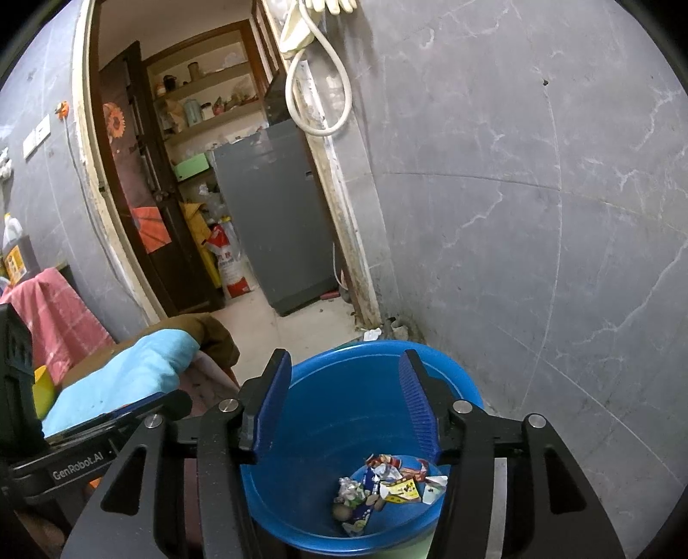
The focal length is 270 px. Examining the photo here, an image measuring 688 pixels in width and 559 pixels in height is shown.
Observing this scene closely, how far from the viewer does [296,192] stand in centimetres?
107.5

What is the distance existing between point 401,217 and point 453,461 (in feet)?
2.307

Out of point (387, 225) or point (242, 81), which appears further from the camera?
point (242, 81)

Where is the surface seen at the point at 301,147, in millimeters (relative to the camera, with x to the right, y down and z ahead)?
(-172, -598, 1012)

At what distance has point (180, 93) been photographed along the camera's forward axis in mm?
1304

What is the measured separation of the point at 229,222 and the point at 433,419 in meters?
1.739

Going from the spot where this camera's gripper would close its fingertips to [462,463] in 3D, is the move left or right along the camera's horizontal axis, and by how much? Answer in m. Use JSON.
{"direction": "right", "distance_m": 0.030}

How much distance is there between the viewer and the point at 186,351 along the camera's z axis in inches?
11.50

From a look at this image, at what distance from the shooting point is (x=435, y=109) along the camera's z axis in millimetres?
380

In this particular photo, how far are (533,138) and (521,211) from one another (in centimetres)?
11.6

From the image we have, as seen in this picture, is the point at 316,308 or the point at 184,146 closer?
the point at 316,308

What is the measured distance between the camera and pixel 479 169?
0.363 meters

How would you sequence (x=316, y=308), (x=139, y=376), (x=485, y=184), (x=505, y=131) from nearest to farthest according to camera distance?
(x=139, y=376) → (x=505, y=131) → (x=485, y=184) → (x=316, y=308)

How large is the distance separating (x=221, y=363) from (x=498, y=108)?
617 mm

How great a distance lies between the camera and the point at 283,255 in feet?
3.835

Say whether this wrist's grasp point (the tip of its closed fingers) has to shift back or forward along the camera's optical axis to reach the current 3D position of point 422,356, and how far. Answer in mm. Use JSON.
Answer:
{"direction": "forward", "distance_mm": 172}

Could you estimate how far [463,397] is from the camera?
22.6 centimetres

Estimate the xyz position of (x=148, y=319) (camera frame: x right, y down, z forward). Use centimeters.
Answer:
(-63.9, 10.7, 70.0)

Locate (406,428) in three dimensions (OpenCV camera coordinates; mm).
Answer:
(108, 237, 386)

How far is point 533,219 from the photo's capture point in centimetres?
29.9

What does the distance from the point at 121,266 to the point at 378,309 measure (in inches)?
35.94

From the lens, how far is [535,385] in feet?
1.284

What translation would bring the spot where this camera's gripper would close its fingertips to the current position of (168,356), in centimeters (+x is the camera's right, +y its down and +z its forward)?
(-20.2, 4.4, 12.3)

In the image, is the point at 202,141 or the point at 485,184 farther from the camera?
the point at 202,141

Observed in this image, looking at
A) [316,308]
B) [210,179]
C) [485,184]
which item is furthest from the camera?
[210,179]

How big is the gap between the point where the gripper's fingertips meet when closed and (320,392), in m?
0.255

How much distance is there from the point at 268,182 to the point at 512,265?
0.961 metres
